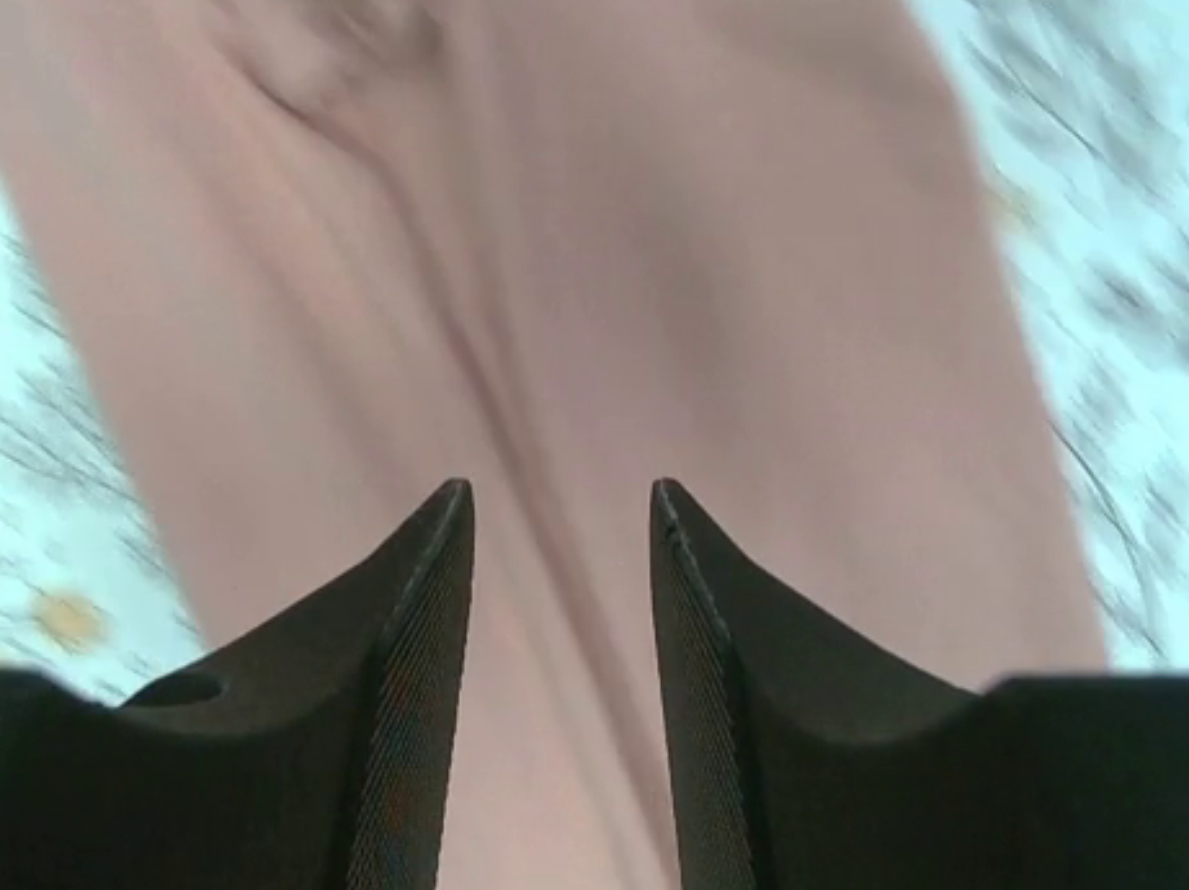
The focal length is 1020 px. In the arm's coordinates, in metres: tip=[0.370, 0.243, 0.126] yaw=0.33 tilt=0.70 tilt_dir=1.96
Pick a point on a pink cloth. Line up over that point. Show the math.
Pink cloth: at (468, 107)
Going straight down, the gripper lands at: (587, 368)
Error right in the image: about -0.030 m
Error up in the image: about 0.065 m
Image right, in the arm's axes = (cos(yaw), sin(yaw)) = (cos(0.33), sin(0.33)) = (0.946, 0.324)
Image up, in the arm's axes = (-sin(yaw), cos(yaw)) = (-0.324, 0.946)
Move = error right * image right + error up * image up = -0.030 * (0.946, 0.324) + 0.065 * (-0.324, 0.946) = (-0.049, 0.052) m
Goal = tip + move = (0.370, 0.243) + (-0.049, 0.052) = (0.321, 0.295) m
Length of the move = sqrt((-0.049)^2 + 0.052^2) = 0.071 m
Already lined up (within 0.02 m)? 0.071 >= 0.02, so no
